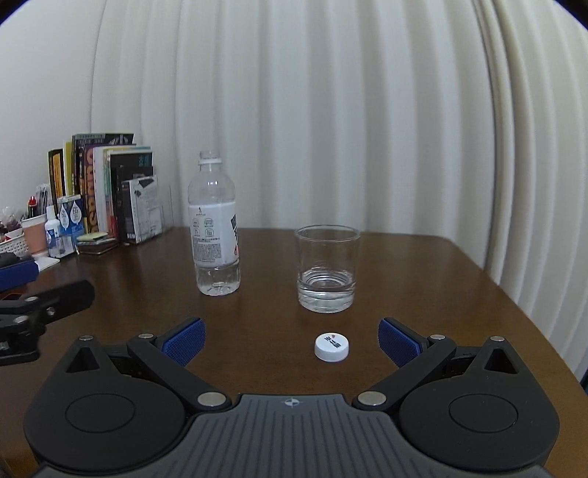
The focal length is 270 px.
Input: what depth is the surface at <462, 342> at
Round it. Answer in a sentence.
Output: I'd estimate 22cm.
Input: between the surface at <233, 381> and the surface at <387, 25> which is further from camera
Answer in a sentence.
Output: The surface at <387, 25>, it's more distant.
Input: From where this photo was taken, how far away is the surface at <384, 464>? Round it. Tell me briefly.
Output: 3cm from the camera.
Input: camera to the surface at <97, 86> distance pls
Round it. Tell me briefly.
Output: Close to 69cm.
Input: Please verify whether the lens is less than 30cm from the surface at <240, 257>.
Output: nope
